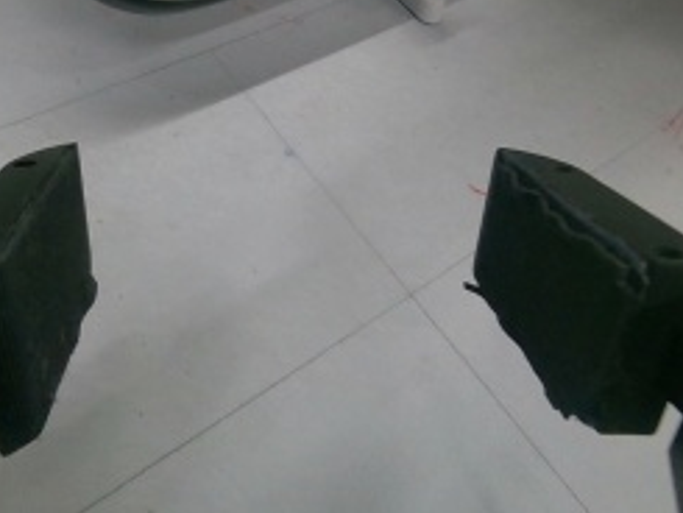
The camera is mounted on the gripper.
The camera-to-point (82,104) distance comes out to 6 inches.
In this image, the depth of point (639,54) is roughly 9 inches.
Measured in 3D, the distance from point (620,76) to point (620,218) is 6 inches.
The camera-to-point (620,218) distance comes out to 3 inches.
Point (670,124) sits 8 inches from the camera.
